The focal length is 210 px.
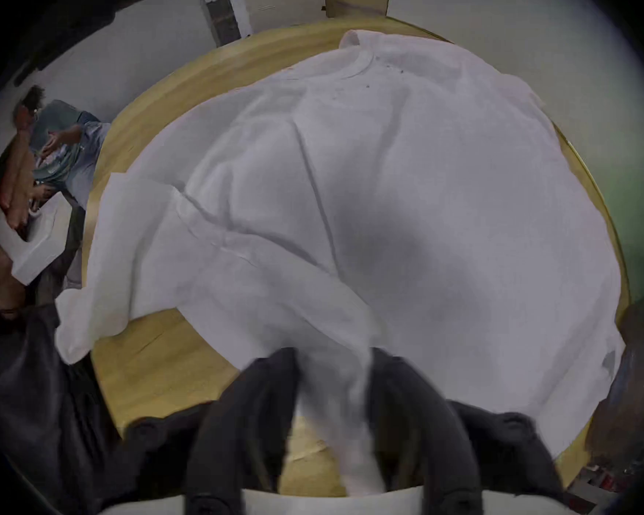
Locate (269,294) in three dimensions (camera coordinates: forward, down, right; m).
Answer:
(0.111, 0.020, -0.029)

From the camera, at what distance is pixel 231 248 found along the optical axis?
4.77 inches

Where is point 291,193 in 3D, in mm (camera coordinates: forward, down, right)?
(128, -41, -19)

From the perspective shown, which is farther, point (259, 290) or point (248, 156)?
point (248, 156)

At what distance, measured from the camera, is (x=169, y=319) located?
0.118 metres

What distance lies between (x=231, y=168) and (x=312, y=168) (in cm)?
5.9

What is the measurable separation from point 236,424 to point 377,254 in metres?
0.102

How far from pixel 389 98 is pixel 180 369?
0.895ft

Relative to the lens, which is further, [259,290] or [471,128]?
[471,128]

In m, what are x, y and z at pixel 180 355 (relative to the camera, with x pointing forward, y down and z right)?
(0.111, 0.066, -0.097)

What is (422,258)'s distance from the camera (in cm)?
11.1

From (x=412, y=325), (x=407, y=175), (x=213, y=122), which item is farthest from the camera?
(x=213, y=122)

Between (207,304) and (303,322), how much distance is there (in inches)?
2.47

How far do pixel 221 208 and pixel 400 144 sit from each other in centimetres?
13.5

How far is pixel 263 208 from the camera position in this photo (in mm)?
126

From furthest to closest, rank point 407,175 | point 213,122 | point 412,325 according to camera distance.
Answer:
point 213,122 → point 407,175 → point 412,325

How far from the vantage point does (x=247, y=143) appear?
0.139 m

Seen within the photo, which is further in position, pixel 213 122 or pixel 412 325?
pixel 213 122

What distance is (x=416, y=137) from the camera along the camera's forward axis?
13.5cm

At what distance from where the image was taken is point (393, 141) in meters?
0.133

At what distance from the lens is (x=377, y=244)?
0.115m

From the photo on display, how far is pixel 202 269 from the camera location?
12.1 cm

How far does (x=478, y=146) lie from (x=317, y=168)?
0.146 metres
